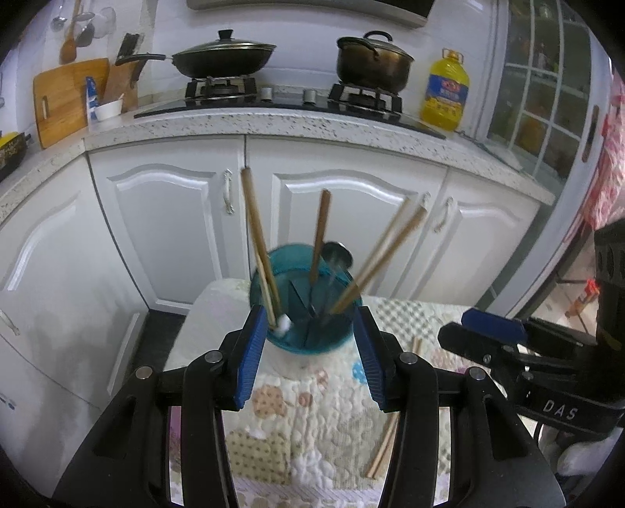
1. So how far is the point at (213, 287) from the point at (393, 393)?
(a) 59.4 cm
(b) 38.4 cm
b
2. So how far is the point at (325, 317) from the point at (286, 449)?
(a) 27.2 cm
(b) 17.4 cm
b
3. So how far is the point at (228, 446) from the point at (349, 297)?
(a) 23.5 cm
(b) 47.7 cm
a
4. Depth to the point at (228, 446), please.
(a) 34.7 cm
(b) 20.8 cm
b
